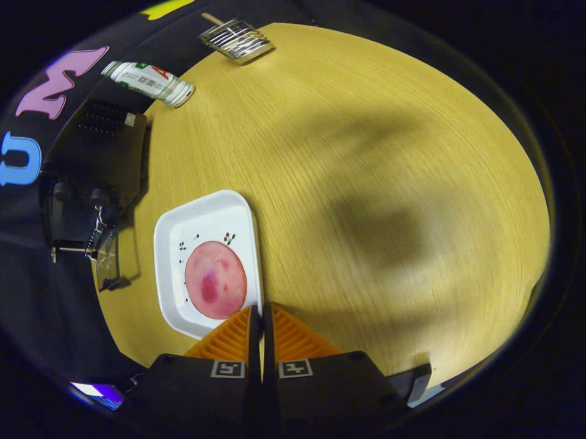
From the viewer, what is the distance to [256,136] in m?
0.178

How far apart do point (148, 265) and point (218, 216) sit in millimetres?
185

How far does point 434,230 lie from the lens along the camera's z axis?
0.363 ft

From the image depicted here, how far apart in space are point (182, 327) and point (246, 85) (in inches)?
13.69

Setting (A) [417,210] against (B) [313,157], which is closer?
(A) [417,210]

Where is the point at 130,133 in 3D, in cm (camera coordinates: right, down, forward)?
(-29.5, -19.6, 24.7)

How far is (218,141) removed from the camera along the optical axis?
0.656ft

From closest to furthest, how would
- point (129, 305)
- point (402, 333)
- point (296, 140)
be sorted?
point (402, 333), point (296, 140), point (129, 305)

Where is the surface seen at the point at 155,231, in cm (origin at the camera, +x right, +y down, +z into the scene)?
(-16.0, 1.6, 19.4)

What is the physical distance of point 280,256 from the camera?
15.6 centimetres

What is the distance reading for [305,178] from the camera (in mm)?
153

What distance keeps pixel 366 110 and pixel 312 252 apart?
0.462ft

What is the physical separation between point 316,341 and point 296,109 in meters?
0.207

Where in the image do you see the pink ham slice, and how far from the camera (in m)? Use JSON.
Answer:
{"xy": [215, 279], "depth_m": 0.170}

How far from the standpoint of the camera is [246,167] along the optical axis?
17.8cm

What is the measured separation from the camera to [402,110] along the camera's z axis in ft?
0.398

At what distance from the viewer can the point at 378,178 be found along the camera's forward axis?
0.130m

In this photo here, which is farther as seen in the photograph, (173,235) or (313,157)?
(173,235)
